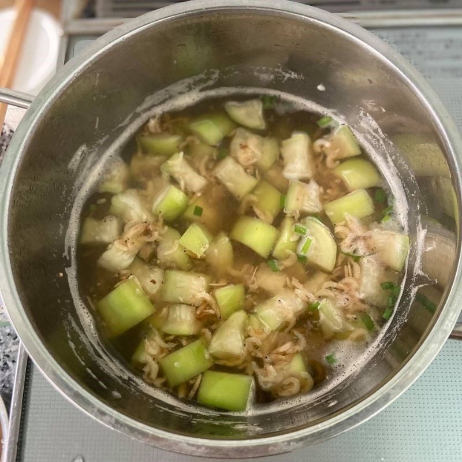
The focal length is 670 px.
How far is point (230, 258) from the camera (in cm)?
36.0
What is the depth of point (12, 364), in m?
0.355
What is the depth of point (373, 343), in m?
0.349
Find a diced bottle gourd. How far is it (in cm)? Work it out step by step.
Position in the image: (124, 307)
Endpoints: (105, 326), (142, 289)
Size in the image = √((142 - 105)² + (326 - 289)²) = 52 px
Real size ≈ 2.7 cm
Distance = focal length · real size / size in the image = 670 · 2.7 / 52 = 34.8 cm
